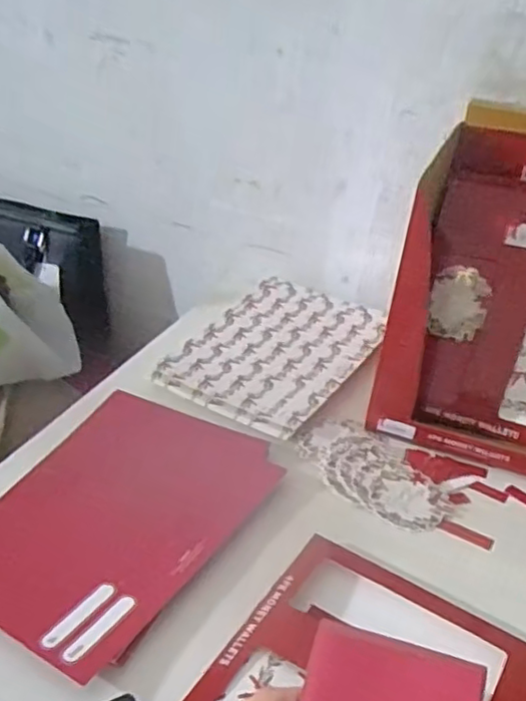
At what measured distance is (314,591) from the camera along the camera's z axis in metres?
0.465

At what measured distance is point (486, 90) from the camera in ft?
2.410

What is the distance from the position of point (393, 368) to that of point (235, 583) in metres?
0.249

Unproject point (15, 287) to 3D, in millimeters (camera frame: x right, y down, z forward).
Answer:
(-338, -79, 897)

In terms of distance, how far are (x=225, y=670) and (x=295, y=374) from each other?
14.02 inches

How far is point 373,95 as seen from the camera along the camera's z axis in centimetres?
78.6

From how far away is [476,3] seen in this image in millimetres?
713

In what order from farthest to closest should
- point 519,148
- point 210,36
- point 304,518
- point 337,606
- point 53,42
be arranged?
point 53,42
point 210,36
point 519,148
point 304,518
point 337,606

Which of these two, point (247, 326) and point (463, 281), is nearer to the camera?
point (463, 281)

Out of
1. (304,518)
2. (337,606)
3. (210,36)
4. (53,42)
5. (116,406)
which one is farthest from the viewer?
(53,42)

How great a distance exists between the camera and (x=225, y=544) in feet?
1.645

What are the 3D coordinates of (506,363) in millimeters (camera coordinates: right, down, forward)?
(238, 18, 650)

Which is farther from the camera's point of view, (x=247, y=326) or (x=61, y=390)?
(x=61, y=390)

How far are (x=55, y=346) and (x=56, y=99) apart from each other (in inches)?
13.48

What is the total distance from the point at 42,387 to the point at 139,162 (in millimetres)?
343

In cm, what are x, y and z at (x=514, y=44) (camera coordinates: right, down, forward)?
(24.9, -29.4, 71.3)

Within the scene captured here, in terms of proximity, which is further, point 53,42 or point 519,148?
point 53,42

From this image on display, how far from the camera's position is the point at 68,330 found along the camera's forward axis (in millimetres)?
955

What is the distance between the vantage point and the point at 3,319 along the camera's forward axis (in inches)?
30.79

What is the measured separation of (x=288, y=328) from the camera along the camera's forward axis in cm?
78.4

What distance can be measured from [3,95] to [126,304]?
34.2 cm

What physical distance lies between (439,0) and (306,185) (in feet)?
0.764

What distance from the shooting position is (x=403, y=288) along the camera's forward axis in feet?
1.899
